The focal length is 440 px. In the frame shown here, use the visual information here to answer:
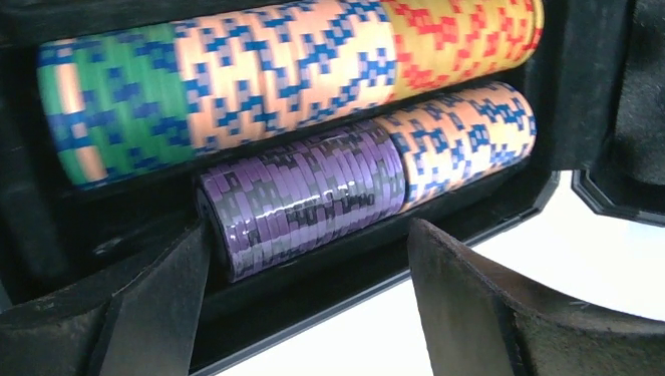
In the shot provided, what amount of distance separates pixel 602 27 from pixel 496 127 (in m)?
0.056

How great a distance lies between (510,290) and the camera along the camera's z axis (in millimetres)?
88

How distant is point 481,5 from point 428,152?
0.179 feet

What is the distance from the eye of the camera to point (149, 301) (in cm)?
9.3

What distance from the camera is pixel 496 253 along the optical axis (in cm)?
28.8

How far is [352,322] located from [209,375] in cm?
11.6

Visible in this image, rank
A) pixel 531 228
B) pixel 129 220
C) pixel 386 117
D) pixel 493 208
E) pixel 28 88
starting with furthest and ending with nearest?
pixel 531 228, pixel 493 208, pixel 386 117, pixel 129 220, pixel 28 88

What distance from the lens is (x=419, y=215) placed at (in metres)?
0.186

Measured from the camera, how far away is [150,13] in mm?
117

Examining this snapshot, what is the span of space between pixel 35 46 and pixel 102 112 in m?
0.027

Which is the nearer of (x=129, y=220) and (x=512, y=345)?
(x=512, y=345)

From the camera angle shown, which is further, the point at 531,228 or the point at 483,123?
the point at 531,228

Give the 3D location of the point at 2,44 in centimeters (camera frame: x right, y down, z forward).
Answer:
(-7.9, -3.4, 9.9)

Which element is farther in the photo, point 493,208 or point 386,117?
point 493,208

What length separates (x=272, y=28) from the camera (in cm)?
12.0

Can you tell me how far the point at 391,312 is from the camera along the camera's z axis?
254 mm

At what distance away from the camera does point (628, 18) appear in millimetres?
175

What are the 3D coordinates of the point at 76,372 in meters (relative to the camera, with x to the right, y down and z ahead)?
(-0.039, 0.028, 0.065)

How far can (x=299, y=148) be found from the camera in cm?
14.6

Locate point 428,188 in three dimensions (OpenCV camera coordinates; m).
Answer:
(0.036, 0.000, 0.166)

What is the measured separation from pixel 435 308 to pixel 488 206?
93 mm

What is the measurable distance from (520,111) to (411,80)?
0.061 meters

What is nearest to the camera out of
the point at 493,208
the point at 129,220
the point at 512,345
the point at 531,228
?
the point at 512,345
